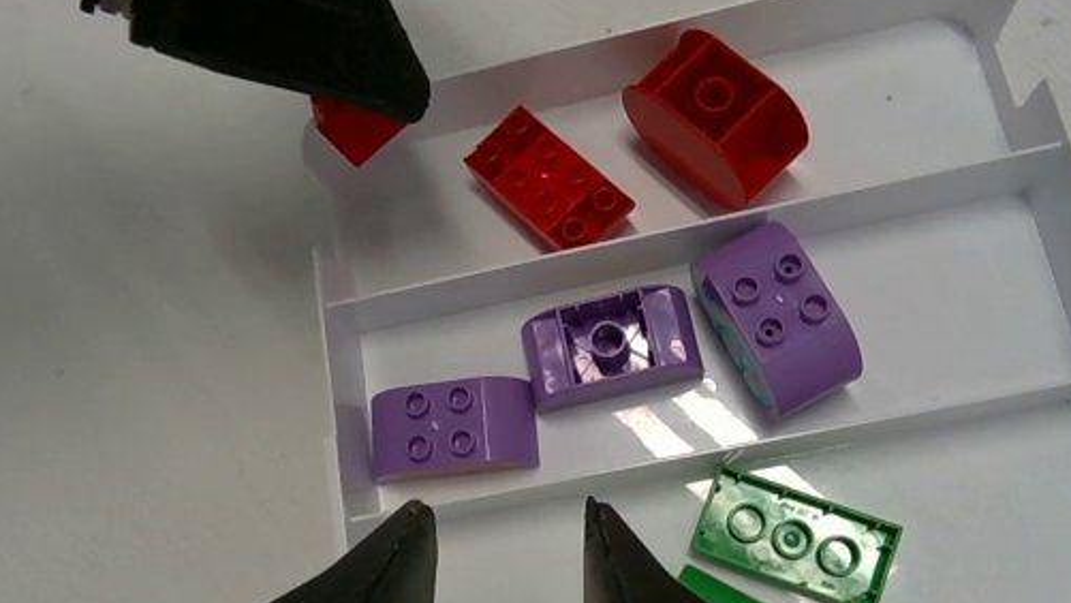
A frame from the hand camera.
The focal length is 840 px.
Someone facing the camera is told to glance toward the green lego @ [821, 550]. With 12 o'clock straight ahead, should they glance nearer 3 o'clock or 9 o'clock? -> 9 o'clock
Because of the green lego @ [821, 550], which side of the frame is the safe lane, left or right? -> left
